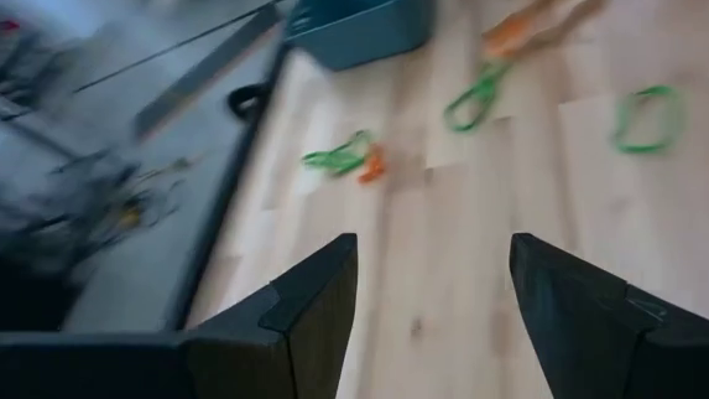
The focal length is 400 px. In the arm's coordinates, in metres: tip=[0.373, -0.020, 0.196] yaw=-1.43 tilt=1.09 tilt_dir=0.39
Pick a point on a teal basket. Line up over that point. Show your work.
Teal basket: at (359, 22)
Going straight down, the gripper lands at: (553, 393)
Gap right in the image ≈ -0.120 m
Gap up in the image ≈ 0.392 m
Image right, in the arm's axes = (cos(yaw), sin(yaw)) = (cos(-1.43), sin(-1.43)) = (0.140, -0.990)
Image up, in the arm's axes = (-sin(yaw), cos(yaw)) = (0.990, 0.140)
Move = gap right × image right + gap up × image up = -0.120 × (0.140, -0.990) + 0.392 × (0.990, 0.140) = (0.371, 0.174) m
Goal = tip + move = (0.373, -0.020) + (0.371, 0.174) = (0.744, 0.154) m
Distance to move = √(0.371² + 0.174²) = 0.410 m
Lined up before moving (within 0.02 m)? 0.410 ≥ 0.02, so no
